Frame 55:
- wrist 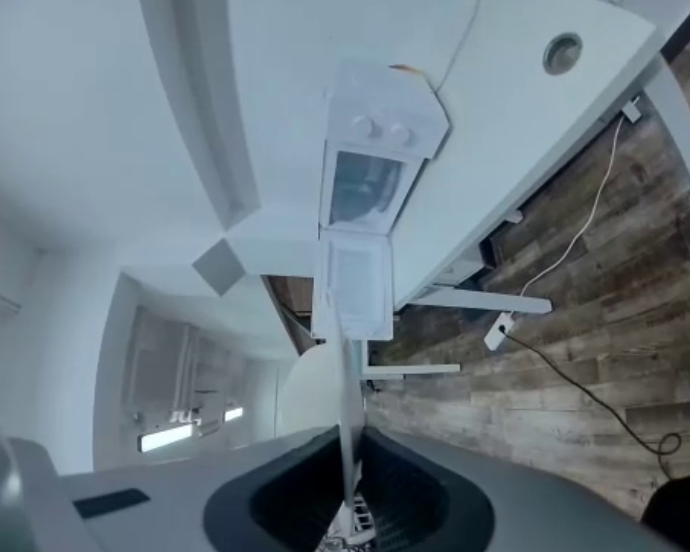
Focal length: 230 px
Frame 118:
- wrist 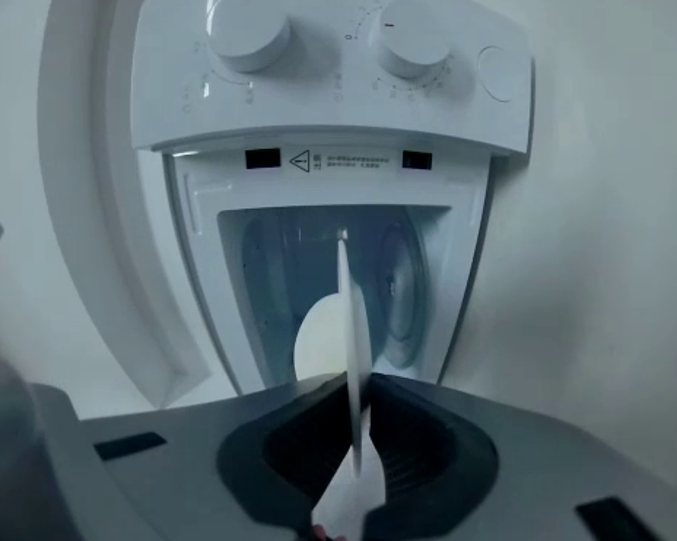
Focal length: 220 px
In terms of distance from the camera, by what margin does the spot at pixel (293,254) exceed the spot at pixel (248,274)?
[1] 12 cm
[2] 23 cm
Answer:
2
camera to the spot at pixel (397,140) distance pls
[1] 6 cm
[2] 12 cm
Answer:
2
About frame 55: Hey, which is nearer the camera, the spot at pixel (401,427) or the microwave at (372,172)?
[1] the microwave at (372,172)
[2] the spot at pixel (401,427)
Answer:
1
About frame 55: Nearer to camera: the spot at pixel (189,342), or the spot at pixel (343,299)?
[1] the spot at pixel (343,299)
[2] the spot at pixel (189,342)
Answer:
1
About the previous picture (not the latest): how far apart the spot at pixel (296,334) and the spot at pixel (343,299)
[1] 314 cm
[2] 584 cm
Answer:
1
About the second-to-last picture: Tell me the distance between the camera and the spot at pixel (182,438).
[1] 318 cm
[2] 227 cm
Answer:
2
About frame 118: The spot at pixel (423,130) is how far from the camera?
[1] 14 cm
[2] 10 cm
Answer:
2
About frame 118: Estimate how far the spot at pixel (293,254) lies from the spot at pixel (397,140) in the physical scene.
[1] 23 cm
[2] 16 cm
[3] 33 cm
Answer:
3
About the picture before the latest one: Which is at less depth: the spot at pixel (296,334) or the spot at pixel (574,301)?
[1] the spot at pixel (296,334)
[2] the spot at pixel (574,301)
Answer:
2
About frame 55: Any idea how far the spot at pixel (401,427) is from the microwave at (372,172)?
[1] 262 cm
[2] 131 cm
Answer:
1
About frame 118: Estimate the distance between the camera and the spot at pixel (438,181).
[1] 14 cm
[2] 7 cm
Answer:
1
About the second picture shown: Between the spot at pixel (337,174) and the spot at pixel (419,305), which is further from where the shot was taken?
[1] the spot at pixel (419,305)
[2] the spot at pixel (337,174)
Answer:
1
